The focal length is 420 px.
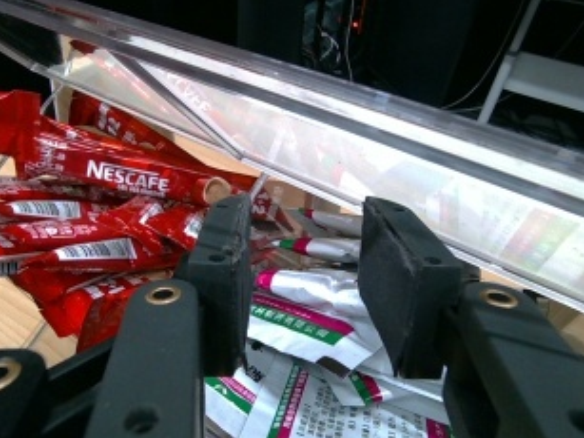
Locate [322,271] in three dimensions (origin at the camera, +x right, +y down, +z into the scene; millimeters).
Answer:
(11, 20, 160)

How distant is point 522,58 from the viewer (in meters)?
1.559

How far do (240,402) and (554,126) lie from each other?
7.063 feet

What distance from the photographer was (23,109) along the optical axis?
0.152 metres

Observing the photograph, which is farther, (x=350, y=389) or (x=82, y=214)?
(x=82, y=214)

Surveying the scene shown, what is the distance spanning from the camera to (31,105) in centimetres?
15.3

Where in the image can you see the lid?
(402, 139)

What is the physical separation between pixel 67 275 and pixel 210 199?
74mm

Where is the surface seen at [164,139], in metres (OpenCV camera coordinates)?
(-0.070, -0.043, 0.223)

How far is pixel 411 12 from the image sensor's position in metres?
1.540

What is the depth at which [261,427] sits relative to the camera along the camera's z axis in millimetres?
134

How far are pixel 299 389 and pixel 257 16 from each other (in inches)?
57.74

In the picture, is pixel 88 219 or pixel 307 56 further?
pixel 307 56

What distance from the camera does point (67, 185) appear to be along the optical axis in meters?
0.215

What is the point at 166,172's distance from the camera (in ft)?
0.662

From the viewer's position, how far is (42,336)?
263 mm

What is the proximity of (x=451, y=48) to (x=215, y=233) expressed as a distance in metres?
1.564

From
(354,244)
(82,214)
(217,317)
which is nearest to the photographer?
(217,317)
